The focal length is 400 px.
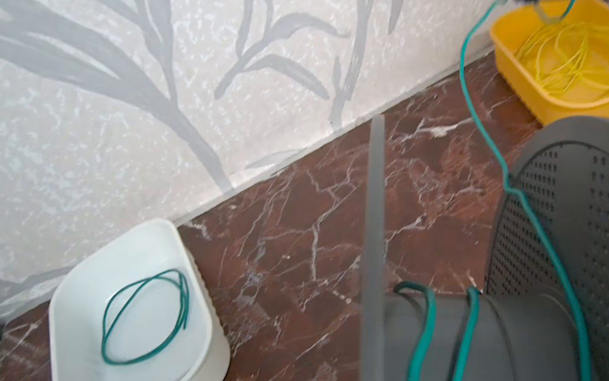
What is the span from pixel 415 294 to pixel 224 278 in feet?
1.50

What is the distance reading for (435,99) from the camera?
0.63 meters

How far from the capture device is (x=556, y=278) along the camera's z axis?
0.12m

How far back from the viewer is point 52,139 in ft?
1.89

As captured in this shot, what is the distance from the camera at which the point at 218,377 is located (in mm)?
443

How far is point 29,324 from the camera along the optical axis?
2.086ft

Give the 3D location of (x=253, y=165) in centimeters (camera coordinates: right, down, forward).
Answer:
(-7.7, -3.7, 68.9)

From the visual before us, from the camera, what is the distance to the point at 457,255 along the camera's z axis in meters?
0.44

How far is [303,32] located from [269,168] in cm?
20.9

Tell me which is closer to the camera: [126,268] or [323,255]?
[323,255]

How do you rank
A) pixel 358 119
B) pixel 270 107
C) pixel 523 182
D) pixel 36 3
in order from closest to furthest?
1. pixel 523 182
2. pixel 36 3
3. pixel 270 107
4. pixel 358 119

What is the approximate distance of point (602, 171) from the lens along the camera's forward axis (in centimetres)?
9.7

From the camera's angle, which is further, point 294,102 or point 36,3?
point 294,102

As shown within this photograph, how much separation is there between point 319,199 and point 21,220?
40.2 centimetres

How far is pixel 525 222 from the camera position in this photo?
5.86 inches

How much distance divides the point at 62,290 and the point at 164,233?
13.0cm

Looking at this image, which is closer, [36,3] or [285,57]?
[36,3]

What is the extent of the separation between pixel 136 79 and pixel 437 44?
0.46m

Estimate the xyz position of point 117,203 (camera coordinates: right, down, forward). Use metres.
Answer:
(-0.267, 0.020, 0.652)

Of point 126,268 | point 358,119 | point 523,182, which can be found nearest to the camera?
point 523,182

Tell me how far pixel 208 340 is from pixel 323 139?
0.38m

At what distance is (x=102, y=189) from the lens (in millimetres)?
634

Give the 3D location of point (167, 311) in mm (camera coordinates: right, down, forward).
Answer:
(-167, 145, 547)
